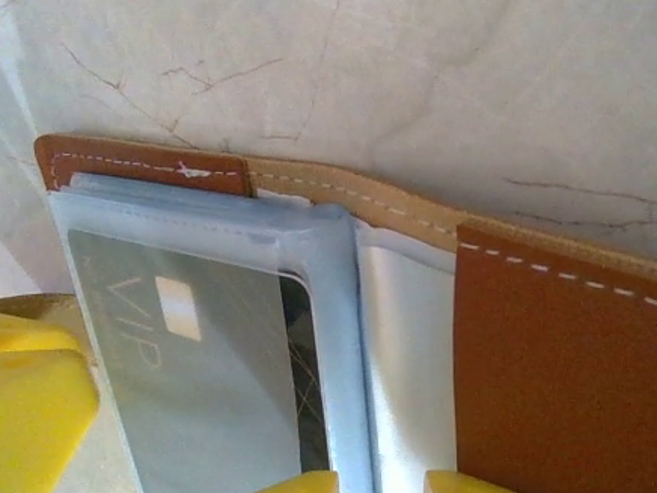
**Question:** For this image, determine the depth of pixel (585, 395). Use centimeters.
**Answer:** It's about 6.9 cm away.

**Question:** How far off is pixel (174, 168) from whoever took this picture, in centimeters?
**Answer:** It's about 10.8 cm away.

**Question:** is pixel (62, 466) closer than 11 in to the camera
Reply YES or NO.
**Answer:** YES

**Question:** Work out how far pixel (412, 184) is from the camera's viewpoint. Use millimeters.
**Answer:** 85 mm, roughly.

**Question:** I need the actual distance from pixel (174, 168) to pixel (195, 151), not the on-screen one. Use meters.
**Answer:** Approximately 0.006 m.

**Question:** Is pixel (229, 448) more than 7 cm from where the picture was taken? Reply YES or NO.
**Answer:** YES

